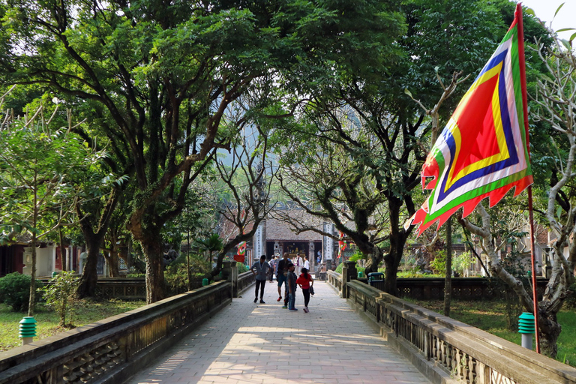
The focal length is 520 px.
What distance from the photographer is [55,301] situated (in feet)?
39.6

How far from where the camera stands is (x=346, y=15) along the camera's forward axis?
35.9 ft

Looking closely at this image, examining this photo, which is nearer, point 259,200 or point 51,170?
point 51,170

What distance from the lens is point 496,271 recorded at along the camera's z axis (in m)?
8.52

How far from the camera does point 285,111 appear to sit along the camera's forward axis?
1803cm

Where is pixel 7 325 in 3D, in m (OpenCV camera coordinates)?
(-7.17, 3.41, 13.24)

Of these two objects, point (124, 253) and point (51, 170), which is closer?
point (51, 170)

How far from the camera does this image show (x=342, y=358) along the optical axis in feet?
28.7

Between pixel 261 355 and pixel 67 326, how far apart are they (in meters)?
5.68

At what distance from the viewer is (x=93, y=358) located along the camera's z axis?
6246 millimetres

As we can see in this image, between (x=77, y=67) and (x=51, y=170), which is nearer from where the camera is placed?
(x=51, y=170)

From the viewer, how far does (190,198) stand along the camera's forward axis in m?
19.2

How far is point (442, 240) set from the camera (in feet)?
101

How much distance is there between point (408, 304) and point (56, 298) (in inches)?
320

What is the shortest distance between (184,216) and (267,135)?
4312 millimetres

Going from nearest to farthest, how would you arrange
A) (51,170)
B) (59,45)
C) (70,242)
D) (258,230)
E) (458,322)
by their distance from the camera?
(458,322)
(51,170)
(59,45)
(70,242)
(258,230)

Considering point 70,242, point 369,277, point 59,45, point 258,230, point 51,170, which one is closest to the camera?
point 51,170

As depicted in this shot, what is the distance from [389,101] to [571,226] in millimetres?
5792

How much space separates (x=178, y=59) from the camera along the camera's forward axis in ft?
35.8

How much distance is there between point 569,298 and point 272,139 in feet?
36.3

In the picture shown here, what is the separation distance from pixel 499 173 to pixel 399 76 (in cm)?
852

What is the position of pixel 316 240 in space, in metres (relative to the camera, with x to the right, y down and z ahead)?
(2.81, 4.70, 50.31)

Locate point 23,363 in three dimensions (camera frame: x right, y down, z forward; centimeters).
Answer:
(-243, 158, 476)
